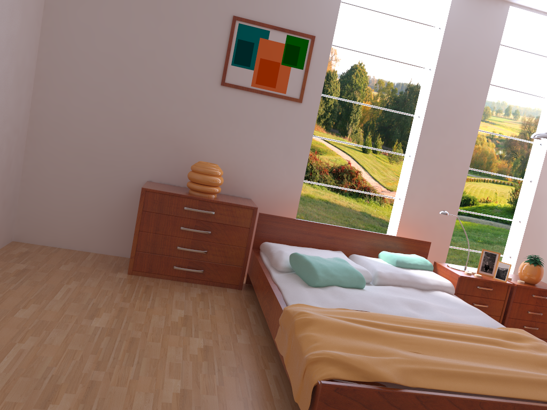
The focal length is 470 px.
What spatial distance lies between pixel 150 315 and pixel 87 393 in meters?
0.86

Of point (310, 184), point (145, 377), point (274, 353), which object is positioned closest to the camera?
point (145, 377)

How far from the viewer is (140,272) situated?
10.9 ft

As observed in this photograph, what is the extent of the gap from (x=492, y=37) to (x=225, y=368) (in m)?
3.39

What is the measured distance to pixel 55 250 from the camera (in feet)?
11.5

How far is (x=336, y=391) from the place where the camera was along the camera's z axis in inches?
65.9

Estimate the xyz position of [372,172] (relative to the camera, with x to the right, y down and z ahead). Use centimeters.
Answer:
(127, -41, 607)

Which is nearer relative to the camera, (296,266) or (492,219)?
(296,266)

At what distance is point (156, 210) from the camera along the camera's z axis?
3.26 m

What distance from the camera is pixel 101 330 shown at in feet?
7.80

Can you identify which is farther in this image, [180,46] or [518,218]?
[518,218]

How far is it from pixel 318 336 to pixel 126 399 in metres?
0.81

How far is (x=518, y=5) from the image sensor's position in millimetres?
3894

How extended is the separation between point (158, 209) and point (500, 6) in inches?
125

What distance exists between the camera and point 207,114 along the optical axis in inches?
142

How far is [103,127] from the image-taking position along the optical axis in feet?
11.5

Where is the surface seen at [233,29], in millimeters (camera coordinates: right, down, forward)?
(-301, -1311, 3538)

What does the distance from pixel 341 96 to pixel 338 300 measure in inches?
149

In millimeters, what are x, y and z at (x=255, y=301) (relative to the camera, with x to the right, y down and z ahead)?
(-127, 667, 3260)

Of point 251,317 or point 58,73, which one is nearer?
point 251,317

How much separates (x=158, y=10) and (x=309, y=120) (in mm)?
1382

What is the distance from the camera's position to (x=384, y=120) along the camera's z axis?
19.6ft

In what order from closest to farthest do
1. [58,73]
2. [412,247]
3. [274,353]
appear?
[274,353] → [58,73] → [412,247]
